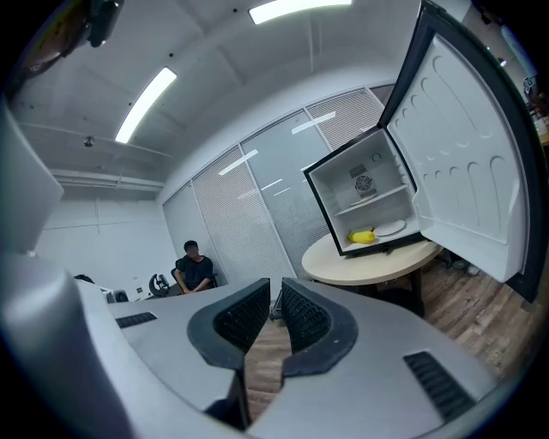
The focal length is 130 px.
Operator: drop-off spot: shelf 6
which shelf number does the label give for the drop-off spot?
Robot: shelf 6
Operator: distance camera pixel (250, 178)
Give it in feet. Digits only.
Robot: 5.7
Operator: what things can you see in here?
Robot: an open mini fridge with a yellow item and a white dish inside, a round table, a seated person, a gripper and some ceiling lights.
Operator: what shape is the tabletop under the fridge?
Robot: the tabletop is round.
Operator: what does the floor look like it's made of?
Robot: wood or wood-look planks
